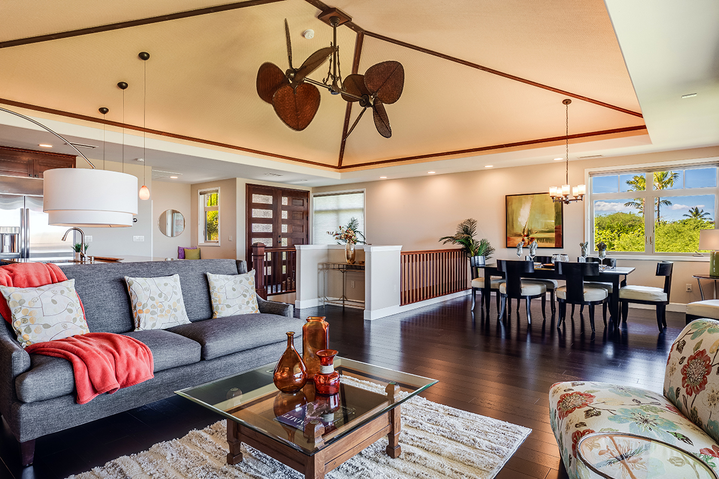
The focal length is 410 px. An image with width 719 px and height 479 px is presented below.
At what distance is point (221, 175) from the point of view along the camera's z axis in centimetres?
910

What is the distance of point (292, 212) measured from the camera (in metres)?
10.6

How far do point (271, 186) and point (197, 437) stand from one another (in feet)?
26.7

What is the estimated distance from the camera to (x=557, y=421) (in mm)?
1949

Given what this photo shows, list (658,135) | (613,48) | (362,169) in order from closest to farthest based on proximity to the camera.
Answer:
(613,48) → (658,135) → (362,169)

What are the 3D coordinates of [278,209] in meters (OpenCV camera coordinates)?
(-2.04, -0.76, 10.26)

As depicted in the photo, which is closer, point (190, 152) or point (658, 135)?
point (658, 135)

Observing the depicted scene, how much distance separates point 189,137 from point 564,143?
622 centimetres

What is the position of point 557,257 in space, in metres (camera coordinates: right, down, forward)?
(2.91, 0.27, 5.99)

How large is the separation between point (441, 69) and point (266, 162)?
391 cm

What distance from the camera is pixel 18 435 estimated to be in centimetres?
213

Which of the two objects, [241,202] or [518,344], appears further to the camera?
[241,202]

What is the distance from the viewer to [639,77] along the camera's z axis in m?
3.46

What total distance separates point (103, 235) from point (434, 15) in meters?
6.45

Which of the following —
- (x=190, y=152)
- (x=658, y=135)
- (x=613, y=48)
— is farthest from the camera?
(x=190, y=152)

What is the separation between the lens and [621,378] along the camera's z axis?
132 inches

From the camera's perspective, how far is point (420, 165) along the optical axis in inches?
325

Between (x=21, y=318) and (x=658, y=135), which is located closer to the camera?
(x=21, y=318)

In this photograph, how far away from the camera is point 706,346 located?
69.3 inches

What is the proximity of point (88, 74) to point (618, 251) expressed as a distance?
324 inches

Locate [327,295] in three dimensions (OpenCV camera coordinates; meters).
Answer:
(-0.57, 0.99, 7.21)

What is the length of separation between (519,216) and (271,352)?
231 inches

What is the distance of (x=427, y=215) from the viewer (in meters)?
8.98
